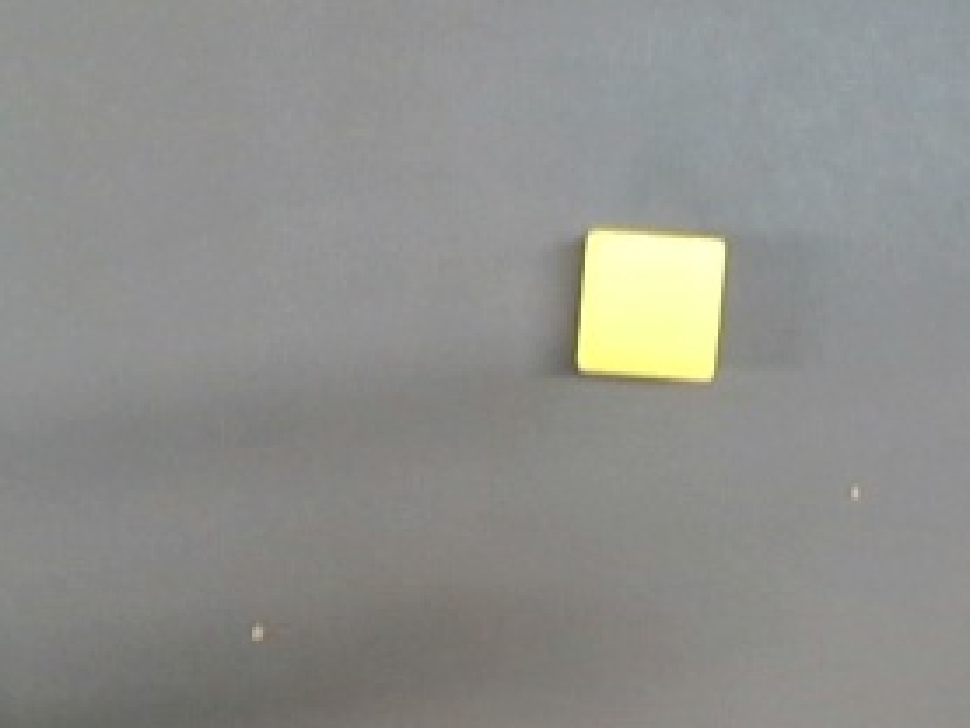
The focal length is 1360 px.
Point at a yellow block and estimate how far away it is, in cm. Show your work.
Location: (649, 306)
Edges: (577, 300), (727, 310)
Apparent size = sqrt((727 - 577)^2 + (310 - 300)^2) = 150 px
Actual size ≈ 5.3 cm
Depth = focal length * actual size / apparent size = 1360 * 5.3 / 150 = 48.1 cm
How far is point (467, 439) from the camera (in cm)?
53.1
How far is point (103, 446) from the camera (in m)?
0.534
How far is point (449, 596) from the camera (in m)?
0.543
